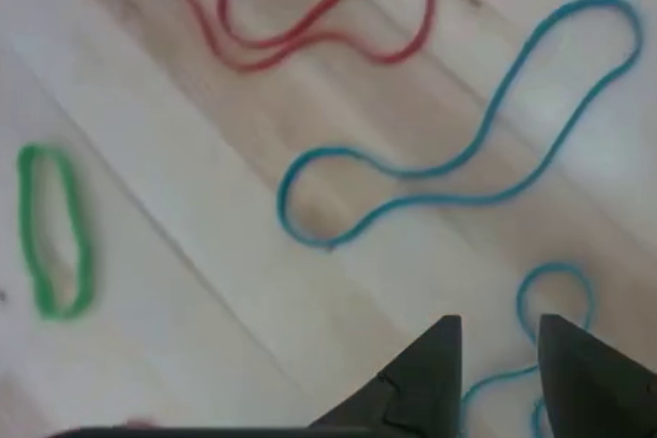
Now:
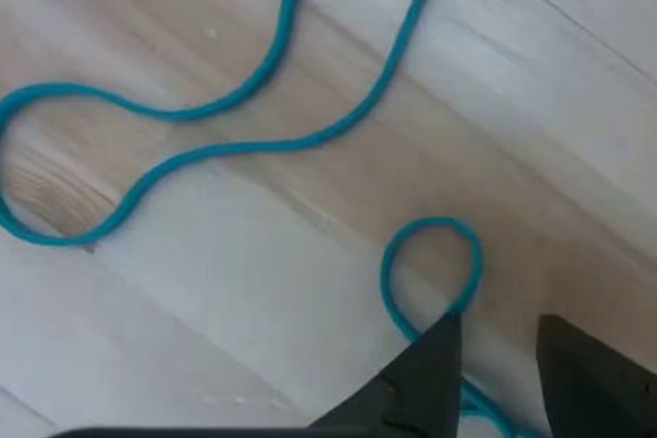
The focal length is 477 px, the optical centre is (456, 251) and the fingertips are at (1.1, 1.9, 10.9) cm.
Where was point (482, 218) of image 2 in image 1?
[594, 267]
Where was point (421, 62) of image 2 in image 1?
[567, 158]
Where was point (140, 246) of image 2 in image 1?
[364, 254]
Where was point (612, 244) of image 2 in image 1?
out of view
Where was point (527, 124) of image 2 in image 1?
[633, 206]
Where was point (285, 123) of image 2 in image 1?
[473, 187]
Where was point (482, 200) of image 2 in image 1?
[595, 255]
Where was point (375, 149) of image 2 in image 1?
[528, 211]
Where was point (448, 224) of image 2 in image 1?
[569, 269]
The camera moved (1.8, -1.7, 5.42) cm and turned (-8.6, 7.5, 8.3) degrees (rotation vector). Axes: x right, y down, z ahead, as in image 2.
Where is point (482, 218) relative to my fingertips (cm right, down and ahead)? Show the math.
Same point in image 1: (594, 267)
Lens distortion: small
Corrected for the turn = (594, 267) rotated by (8.6, -7.5, -8.3) degrees = (525, 181)
Parallax in x = 525 - 482 = 43 px
Pixels from centre = 525 - 456 = 69 px
Depth = (focal length * move right - pixels from centre * move ahead) / parallax = (477 * 1.8 - 69 * 5.42) / 43 = (858.6 - 373.98) / 43 = 484.62 / 43 = 11.3 cm
Right of the camera = (x - centre x) * depth / focal length = (482 - 456) * 11.3 / 477 = 0.6 cm
Down from the camera = (y - centre y) * depth / focal length = (218 - 251) * 11.3 / 477 = -0.8 cm
Offset = (right, down, depth) - fingertips = (0.6, -0.8, 11.3) - (1.1, 1.9, 10.9) = (-0.5, -2.7, 0.4) cm
Would the fingertips close on that exact spot? no
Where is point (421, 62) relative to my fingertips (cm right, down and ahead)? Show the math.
Same point in image 1: (567, 158)
Lens distortion: small
Corrected for the turn = (567, 158) rotated by (8.6, -7.5, -8.3) degrees = (486, 73)
Parallax in x = 486 - 421 = 65 px
Pixels from centre = 486 - 456 = 30 px
Depth = (focal length * move right - pixels from centre * move ahead) / parallax = (477 * 1.8 - 30 * 5.42) / 65 = (858.6 - 162.6) / 65 = 696 / 65 = 10.7 cm
Right of the camera = (x - centre x) * depth / focal length = (421 - 456) * 10.7 / 477 = -0.8 cm
Down from the camera = (y - centre y) * depth / focal length = (62 - 251) * 10.7 / 477 = -4.2 cm
Offset = (right, down, depth) - fingertips = (-0.8, -4.2, 10.7) - (1.1, 1.9, 10.9) = (-1.9, -6.1, -0.2) cm
Would the fingertips close on that exact spot? no
